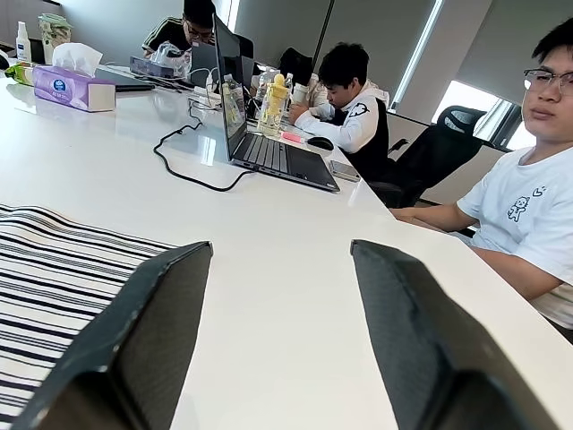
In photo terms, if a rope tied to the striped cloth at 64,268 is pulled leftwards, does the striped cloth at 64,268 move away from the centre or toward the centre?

away from the centre

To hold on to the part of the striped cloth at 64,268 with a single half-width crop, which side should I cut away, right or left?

right

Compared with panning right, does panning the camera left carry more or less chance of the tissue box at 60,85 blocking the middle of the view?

more

